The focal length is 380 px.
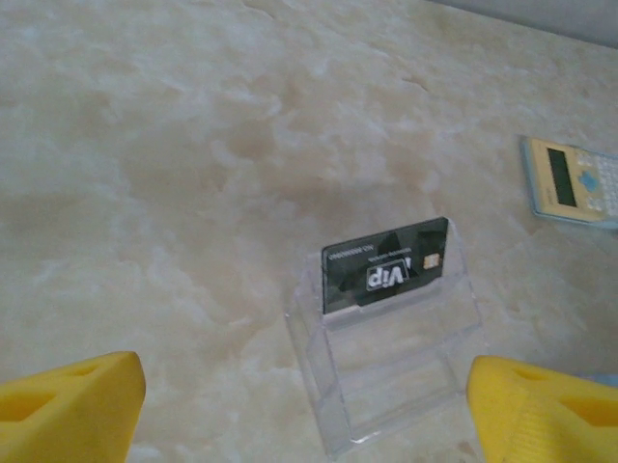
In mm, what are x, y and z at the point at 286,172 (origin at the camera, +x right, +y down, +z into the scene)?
(-12, -47, 288)

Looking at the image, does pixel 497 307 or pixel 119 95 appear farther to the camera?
pixel 497 307

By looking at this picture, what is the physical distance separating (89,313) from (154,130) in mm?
132

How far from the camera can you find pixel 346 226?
11.33 inches

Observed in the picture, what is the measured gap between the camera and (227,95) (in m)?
0.296

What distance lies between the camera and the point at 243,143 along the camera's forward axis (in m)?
0.286

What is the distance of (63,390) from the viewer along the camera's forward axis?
0.070 meters

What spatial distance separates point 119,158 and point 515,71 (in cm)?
40.4

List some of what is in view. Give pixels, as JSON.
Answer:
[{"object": "clear plastic stand", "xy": [386, 371]}]

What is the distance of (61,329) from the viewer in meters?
0.214

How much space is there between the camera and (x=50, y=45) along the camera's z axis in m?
0.269

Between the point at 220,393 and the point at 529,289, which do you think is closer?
the point at 220,393

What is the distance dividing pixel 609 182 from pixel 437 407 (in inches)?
11.28

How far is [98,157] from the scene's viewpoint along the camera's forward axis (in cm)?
25.2

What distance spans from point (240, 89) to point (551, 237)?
0.997 feet

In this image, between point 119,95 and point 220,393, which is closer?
point 220,393

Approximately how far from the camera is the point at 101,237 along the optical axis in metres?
0.236

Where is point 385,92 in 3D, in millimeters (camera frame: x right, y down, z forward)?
(76, -130, 344)
